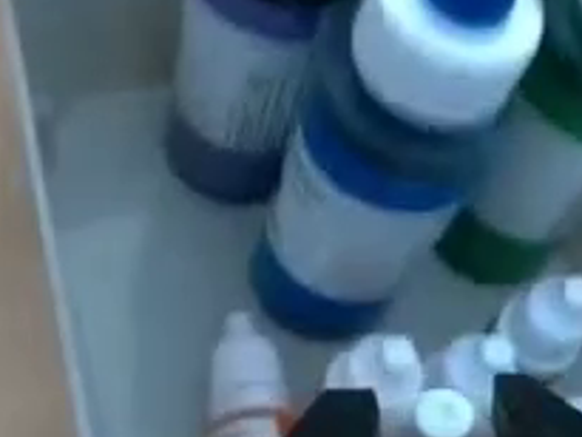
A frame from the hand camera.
How far is the surface at (191, 299) from me, looking through this camera?
Answer: 0.211 m.
If I'm looking through this camera, how far away is the surface at (555, 427)?
Answer: 0.088 m or so.
camera to the surface at (347, 336) distance pls
Answer: It's about 0.206 m away.
Work out how far the surface at (449, 407) is from the surface at (319, 157).
Answer: Approximately 0.069 m.
How much larger is the depth of the surface at (319, 157) than that of the surface at (449, 407)?
Answer: The surface at (319, 157) is 0.060 m farther back.
How far does the surface at (95, 117) lie from the point of view of this shot?
Answer: It's roughly 0.232 m from the lens.
Straight-line distance, the surface at (384, 35) to the surface at (347, 336)?
Answer: Best guess: 0.085 m.
